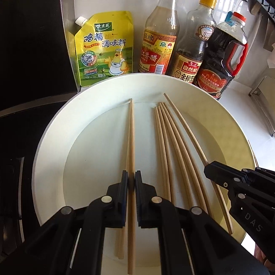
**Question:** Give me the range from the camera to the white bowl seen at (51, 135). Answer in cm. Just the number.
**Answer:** 12.4

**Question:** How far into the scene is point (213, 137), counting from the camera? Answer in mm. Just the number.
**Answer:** 213

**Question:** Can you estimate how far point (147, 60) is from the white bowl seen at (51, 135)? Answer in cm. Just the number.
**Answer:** 21.8

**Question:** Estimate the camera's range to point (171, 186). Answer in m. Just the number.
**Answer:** 0.159

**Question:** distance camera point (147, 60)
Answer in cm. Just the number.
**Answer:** 22.8

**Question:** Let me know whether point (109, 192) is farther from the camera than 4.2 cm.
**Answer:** Yes

